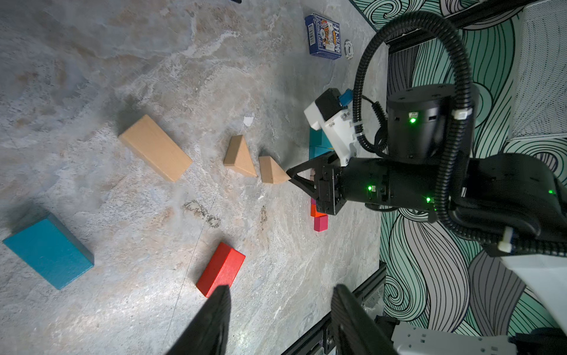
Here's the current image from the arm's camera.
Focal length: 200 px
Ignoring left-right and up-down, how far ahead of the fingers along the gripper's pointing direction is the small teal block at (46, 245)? around 5.2cm
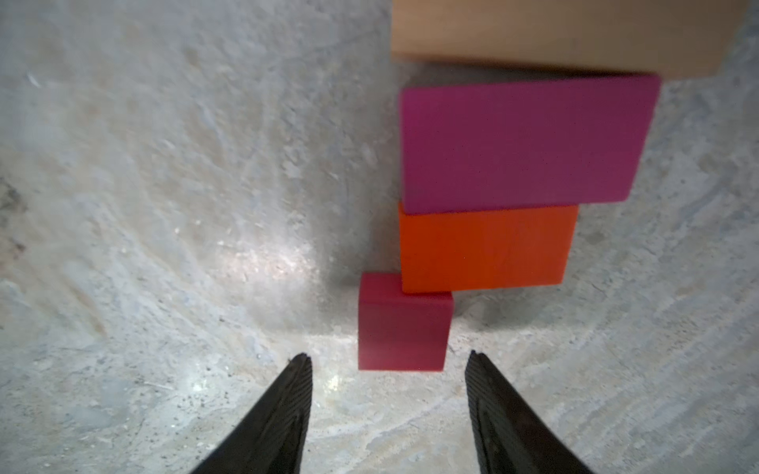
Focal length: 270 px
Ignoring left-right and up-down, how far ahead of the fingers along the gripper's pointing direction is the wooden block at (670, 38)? around 1.4cm
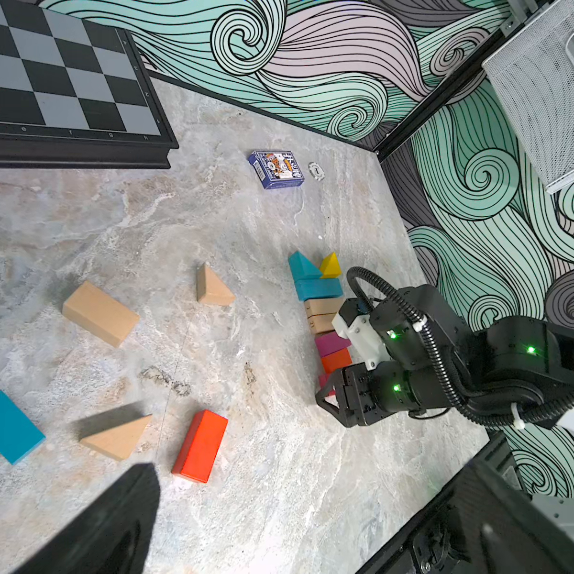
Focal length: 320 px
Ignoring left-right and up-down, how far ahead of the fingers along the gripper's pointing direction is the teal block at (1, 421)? around 11.6cm
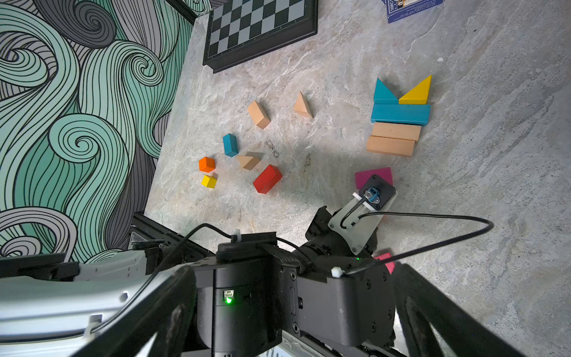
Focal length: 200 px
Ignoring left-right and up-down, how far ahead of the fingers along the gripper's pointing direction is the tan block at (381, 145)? around 28.2cm
